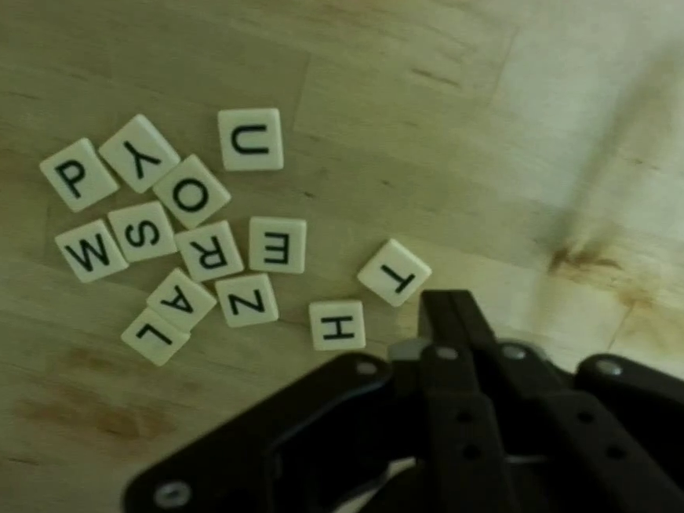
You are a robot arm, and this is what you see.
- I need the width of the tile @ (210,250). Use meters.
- about 0.02 meters
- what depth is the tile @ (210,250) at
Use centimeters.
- about 19 centimeters
